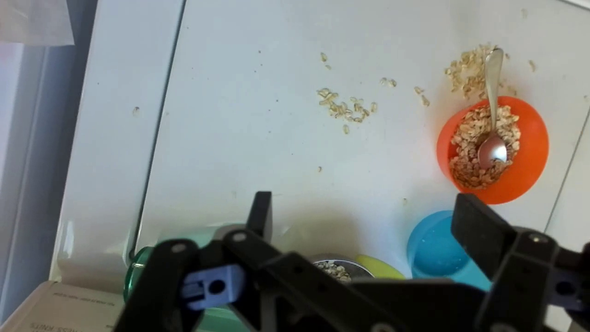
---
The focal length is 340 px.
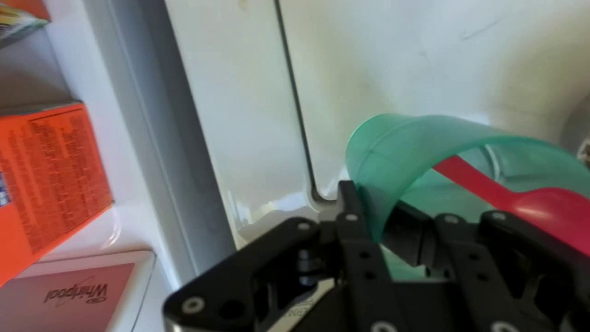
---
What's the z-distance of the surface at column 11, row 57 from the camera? 11.2 in
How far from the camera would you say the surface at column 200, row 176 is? 16.1 in
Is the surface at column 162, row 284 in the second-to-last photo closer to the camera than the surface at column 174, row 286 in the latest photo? yes
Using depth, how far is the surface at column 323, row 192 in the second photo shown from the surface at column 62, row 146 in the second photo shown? 8.5 in
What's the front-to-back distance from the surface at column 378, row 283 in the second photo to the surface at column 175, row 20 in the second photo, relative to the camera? 7.1 in
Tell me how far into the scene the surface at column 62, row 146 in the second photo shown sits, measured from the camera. 10.4 in
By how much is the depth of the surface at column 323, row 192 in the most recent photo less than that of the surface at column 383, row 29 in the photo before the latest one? 3.1 in
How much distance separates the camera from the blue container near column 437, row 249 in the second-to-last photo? 16.8 in
